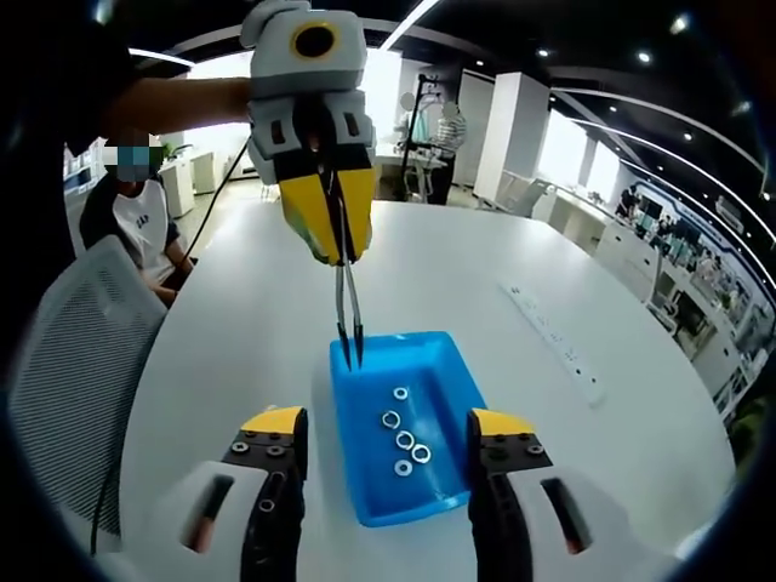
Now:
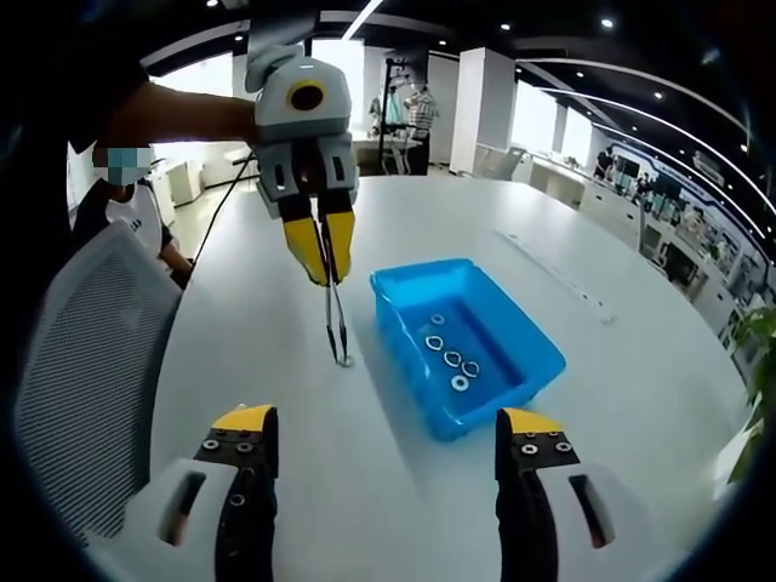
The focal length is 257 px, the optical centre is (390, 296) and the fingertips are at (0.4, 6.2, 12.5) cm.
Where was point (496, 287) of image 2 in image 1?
[465, 369]
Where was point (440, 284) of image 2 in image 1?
[413, 355]
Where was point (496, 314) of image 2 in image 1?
[462, 401]
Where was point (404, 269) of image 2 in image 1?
[375, 339]
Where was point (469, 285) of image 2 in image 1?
[442, 359]
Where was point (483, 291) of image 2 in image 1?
[453, 369]
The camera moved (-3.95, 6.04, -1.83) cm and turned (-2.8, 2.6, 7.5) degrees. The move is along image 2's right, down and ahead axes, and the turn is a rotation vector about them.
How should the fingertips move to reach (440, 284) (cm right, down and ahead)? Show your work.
Same point in image 1: (413, 355)
Lens distortion: small
Without the rotation = (413, 355) rotated by (2.8, -2.6, -7.5) degrees = (408, 339)
Disparity in y = 339 - 284 = 55 px
Pixels from centre = 339 - 296 = 43 px
Depth = (focal length * move down - pixels from centre * move ahead) / disparity = (257 * 6.04 - 43 * (-1.83)) / 55 = (1552.28 - (-78.69)) / 55 = 1630.97 / 55 = 29.7 cm
Right of the camera = (x - centre x) * depth / focal length = (440 - 390) * 29.7 / 257 = 5.8 cm
Down from the camera = (y - centre y) * depth / focal length = (284 - 296) * 29.7 / 257 = -1.4 cm
From the fingertips = (right, down, depth) - fingertips = (5.8, -1.4, 29.7) - (0.4, 6.2, 12.5) = (5.4, -7.6, 17.2) cm
Is that point where the fingertips would close? no
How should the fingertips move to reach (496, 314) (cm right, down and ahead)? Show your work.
Same point in image 1: (462, 401)
Lens distortion: too large to triangulate
Estimated depth: about 24.9 cm
Right of the camera: about 11.0 cm
Down from the camera: about 1.9 cm
From the fingertips = (right, down, depth) - fingertips = (11.0, 1.9, 24.9) - (0.4, 6.2, 12.5) = (10.6, -4.3, 12.4) cm
Is that point where the fingertips would close? no
